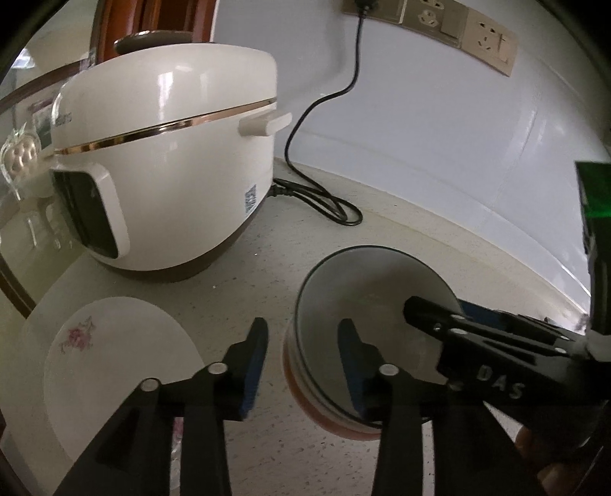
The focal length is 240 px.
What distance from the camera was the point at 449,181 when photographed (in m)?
0.28

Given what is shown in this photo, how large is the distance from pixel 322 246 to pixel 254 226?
0.284ft

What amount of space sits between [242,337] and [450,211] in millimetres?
342

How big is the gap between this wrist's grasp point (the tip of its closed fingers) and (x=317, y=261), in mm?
135

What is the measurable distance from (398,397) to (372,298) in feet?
0.35

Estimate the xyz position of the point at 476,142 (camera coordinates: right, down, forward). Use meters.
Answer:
(0.246, -0.159, 0.229)

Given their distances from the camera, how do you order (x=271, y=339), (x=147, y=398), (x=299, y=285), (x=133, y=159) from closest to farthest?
(x=147, y=398), (x=133, y=159), (x=271, y=339), (x=299, y=285)

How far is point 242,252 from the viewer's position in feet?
0.82

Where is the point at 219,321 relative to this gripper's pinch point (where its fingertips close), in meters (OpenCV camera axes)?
(-0.071, 0.022, 0.061)

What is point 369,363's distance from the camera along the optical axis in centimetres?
8.4

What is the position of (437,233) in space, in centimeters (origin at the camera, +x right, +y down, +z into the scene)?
(22.4, -3.8, 33.4)

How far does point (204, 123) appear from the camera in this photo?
131 mm

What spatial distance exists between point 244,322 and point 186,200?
113 millimetres

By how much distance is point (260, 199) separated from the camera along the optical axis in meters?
0.25

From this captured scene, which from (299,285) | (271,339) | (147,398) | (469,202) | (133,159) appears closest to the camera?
(147,398)

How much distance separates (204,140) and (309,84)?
0.22m

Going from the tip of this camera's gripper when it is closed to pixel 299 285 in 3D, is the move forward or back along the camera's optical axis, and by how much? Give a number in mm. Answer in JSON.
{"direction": "forward", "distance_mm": 104}

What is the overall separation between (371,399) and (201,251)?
172mm

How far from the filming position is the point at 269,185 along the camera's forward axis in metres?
0.27

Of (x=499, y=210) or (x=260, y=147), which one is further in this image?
(x=499, y=210)

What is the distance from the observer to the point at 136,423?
0.05 meters

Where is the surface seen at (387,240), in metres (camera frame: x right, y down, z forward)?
(0.121, -0.023, 0.312)

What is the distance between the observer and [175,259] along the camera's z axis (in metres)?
0.17

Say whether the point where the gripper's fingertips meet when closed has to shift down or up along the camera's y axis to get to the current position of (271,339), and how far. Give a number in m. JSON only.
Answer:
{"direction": "down", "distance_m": 0.036}

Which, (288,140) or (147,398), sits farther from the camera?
(288,140)

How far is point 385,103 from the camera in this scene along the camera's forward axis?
0.25 m

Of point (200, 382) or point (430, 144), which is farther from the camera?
point (430, 144)
